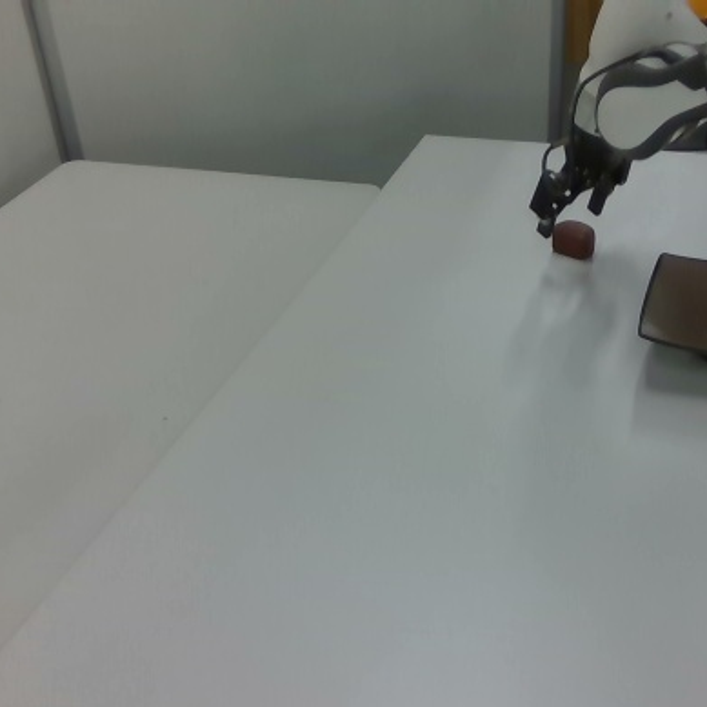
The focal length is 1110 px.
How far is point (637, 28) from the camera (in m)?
1.24
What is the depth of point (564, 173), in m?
1.41
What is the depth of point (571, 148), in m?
1.40
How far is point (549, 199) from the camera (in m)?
1.42
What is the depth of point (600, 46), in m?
1.28
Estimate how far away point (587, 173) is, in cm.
142.7
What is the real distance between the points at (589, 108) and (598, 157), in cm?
7.1
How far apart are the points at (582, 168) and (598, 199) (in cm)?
11.1
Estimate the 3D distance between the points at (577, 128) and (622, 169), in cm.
13.0
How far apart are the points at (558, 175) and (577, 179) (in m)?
0.03
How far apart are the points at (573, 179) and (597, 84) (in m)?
0.14
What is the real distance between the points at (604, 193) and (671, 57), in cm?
30.3
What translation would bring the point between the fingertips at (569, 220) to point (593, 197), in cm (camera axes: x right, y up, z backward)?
3.4, 3.4, -0.8
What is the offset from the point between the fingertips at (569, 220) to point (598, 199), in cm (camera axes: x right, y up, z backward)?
4.0, 3.0, 0.0
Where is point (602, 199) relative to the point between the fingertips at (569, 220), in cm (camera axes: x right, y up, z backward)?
4.3, 2.9, 0.6
